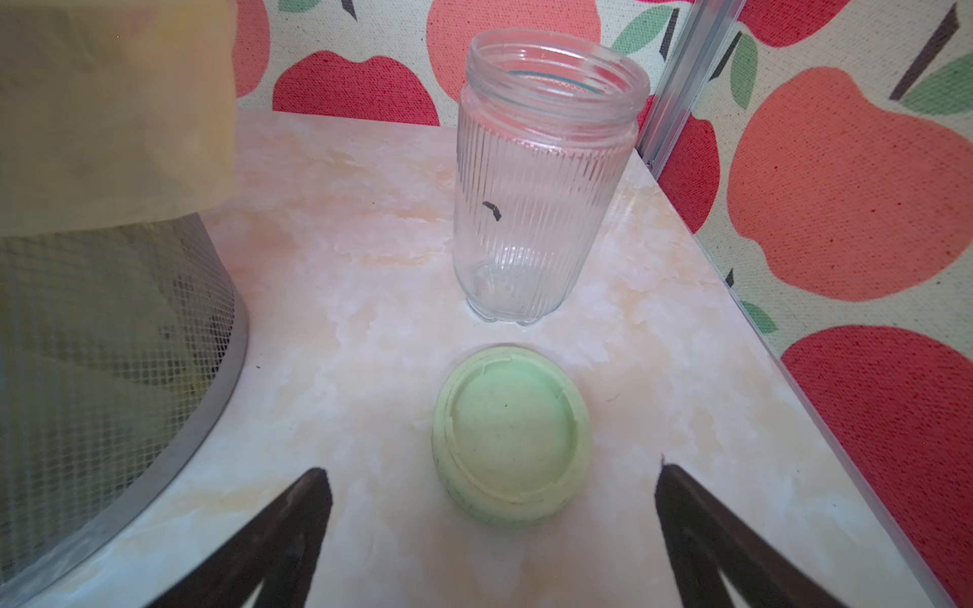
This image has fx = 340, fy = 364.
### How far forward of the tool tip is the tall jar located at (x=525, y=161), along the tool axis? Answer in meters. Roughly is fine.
~0.08m.

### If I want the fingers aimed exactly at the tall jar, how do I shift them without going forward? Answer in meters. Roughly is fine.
0.01m right / 0.07m up.

